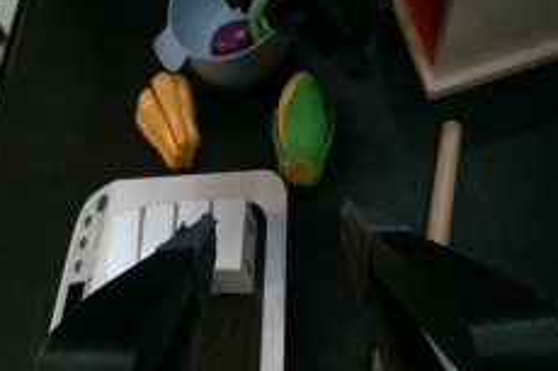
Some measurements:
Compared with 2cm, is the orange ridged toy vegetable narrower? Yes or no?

No.

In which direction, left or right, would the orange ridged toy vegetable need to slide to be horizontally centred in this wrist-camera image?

Right.

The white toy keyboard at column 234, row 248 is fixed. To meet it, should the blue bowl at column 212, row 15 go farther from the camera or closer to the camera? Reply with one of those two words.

Closer.

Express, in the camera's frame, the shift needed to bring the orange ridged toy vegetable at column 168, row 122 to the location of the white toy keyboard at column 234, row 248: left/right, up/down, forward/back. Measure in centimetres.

5.4cm to the right, then 5.9cm down, then 7.6cm back.

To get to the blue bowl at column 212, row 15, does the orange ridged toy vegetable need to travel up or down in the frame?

Up.

